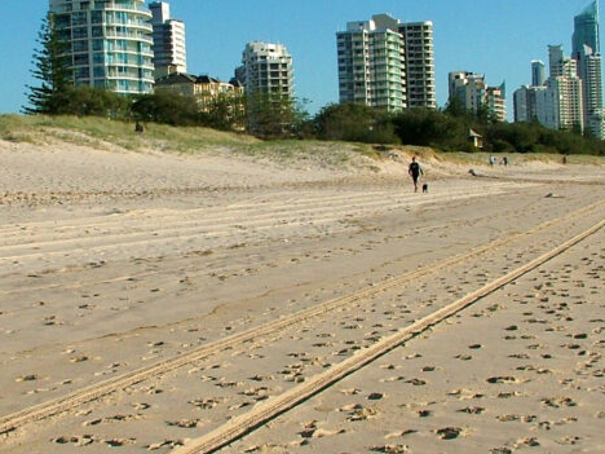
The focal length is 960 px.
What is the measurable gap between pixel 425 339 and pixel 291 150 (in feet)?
126

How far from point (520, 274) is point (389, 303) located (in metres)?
3.13

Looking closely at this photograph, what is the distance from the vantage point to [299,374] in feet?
21.8

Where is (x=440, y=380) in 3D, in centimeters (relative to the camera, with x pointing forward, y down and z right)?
(660, 104, 92)

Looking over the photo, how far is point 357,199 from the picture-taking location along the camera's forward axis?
92.9ft

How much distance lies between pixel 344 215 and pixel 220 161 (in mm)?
19712

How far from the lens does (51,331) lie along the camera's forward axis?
815 centimetres

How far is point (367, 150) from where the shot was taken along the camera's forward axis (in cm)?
4844

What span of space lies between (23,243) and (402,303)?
6895mm

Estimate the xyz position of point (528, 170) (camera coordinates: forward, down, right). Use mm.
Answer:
(73845, -4307, 16941)

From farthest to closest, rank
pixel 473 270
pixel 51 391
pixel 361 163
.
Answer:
pixel 361 163 → pixel 473 270 → pixel 51 391

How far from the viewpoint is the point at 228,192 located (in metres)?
29.3

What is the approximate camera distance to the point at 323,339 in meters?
7.90

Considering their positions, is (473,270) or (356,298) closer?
(356,298)

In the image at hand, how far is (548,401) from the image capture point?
19.8 feet

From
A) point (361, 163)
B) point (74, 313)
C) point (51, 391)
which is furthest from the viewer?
point (361, 163)

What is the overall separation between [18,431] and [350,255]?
9340 mm

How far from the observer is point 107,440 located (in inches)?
199

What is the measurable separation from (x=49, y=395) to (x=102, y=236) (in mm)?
9940

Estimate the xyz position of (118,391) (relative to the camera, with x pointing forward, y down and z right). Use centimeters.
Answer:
(613, 105, -118)

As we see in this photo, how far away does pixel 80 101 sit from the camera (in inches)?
2852

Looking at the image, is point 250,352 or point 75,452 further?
point 250,352

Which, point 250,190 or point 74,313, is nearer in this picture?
point 74,313
